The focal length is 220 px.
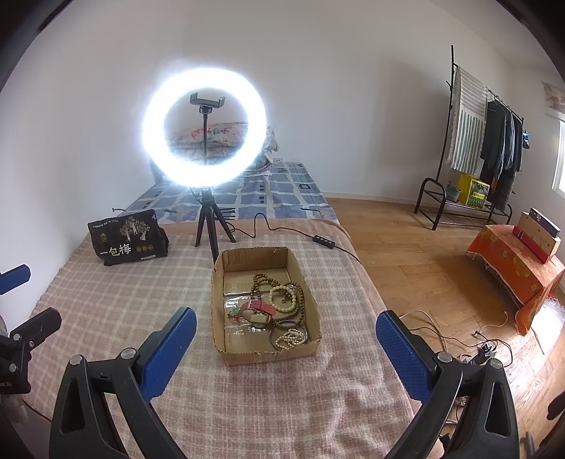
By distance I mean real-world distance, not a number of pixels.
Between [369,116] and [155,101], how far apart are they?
1746 mm

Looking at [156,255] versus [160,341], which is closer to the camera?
[160,341]

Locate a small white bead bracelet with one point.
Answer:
(291, 339)

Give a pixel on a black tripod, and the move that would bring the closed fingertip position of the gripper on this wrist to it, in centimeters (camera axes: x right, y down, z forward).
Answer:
(212, 232), offset (-18.1, -6.8, 39.7)

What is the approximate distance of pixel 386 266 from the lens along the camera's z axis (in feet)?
3.687

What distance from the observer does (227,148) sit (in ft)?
3.793

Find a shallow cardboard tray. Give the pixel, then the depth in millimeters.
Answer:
(268, 355), 298 millimeters

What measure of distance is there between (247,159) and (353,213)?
1.376m

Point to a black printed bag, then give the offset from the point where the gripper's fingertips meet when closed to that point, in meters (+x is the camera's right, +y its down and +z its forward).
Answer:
(127, 239), offset (-0.443, -0.052, 0.371)

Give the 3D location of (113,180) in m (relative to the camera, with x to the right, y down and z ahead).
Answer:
(-0.805, -0.304, 0.761)

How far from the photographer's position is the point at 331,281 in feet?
1.685

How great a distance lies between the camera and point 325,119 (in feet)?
5.023

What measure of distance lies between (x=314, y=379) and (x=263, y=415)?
0.344 ft

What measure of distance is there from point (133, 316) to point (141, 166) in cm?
100.6

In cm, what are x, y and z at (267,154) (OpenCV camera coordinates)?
(-9.8, -54.0, 121.9)

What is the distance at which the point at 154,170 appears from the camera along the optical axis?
1159mm

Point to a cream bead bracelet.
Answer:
(283, 295)

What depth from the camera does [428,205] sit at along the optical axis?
1.880m

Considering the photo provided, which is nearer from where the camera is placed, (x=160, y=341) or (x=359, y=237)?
(x=160, y=341)

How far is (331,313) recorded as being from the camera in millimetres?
432

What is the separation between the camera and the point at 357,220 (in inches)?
61.71

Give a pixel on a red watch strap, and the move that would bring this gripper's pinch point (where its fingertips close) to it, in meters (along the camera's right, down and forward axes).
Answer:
(258, 307), offset (-0.045, 0.070, 0.232)

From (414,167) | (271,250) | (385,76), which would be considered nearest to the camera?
(271,250)
